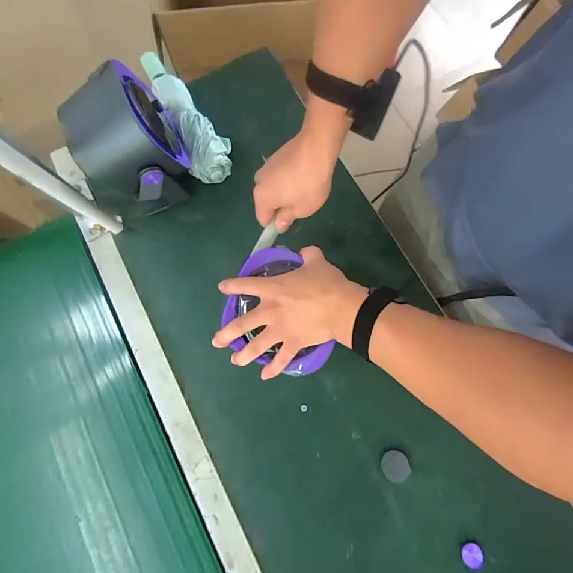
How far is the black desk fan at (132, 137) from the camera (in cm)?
51.6
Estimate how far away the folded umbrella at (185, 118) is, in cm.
61.0
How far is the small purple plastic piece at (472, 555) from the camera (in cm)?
45.1
